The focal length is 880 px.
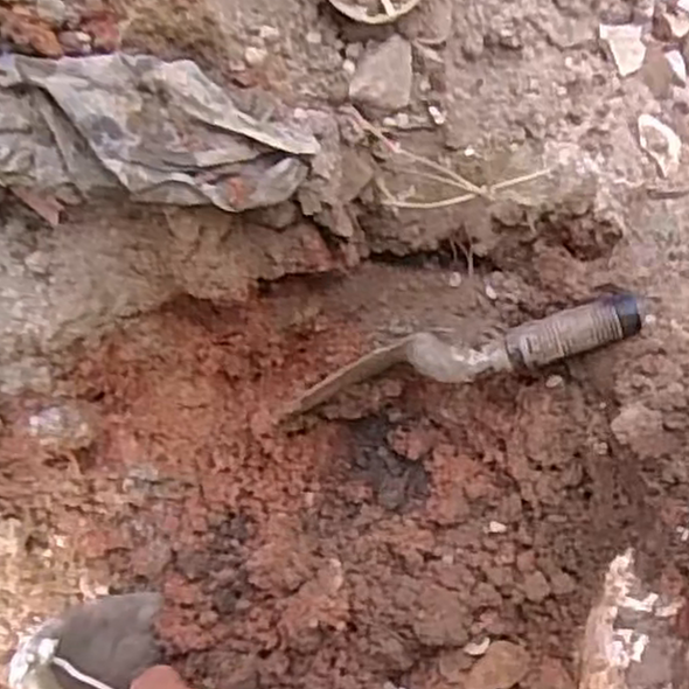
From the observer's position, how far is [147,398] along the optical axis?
1.956 ft

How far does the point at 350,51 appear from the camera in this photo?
0.50m

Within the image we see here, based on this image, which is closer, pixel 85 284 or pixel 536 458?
pixel 85 284

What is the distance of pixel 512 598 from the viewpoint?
1.945ft

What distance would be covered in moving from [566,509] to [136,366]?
30.2 centimetres

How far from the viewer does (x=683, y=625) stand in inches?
20.87

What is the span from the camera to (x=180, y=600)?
1.968ft

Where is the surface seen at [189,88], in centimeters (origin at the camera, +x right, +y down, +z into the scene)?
(-7.5, -12.5, 44.1)

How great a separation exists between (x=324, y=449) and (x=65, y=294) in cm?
22.8

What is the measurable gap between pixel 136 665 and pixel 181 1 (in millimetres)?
413

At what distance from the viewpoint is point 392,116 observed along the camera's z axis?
52.6 cm

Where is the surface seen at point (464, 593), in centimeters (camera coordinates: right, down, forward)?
(8.1, 16.9, 58.1)

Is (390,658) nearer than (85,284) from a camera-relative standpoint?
No

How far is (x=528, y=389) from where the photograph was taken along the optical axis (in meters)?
0.61

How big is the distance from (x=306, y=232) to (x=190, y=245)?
6.8 centimetres

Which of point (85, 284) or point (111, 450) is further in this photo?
point (111, 450)

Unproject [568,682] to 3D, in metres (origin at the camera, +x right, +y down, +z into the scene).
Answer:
(0.156, 0.236, 0.589)

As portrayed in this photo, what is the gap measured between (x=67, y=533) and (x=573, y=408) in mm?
363

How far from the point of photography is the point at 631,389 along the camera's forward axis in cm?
55.3

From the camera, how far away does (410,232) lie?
573 millimetres

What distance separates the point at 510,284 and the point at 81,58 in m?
0.32
